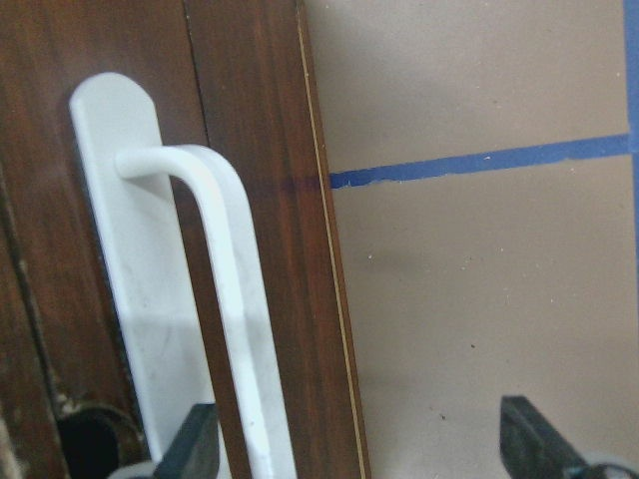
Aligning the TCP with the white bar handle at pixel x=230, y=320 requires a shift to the left.
